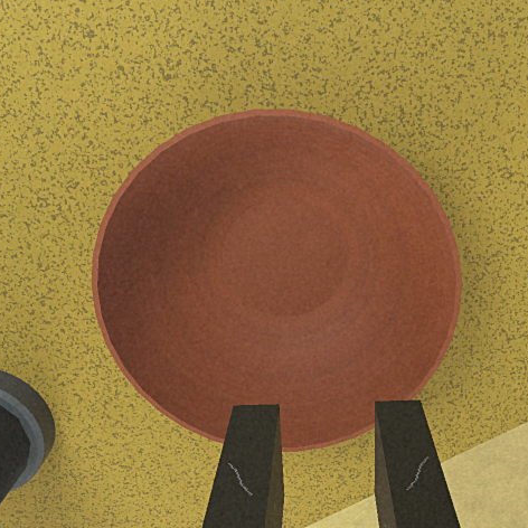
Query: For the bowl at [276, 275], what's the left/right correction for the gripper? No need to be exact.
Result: Left by 0.03 m.
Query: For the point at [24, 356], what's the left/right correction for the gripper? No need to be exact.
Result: Left by 0.20 m.
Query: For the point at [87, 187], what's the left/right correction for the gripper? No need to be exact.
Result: Left by 0.14 m.
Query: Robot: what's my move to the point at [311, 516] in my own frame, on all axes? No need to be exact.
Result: Left by 0.01 m, down by 0.25 m, forward by 0.25 m.
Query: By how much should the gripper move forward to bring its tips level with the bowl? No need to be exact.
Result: 0.24 m.
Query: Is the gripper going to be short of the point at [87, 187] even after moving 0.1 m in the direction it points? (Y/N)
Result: Y.
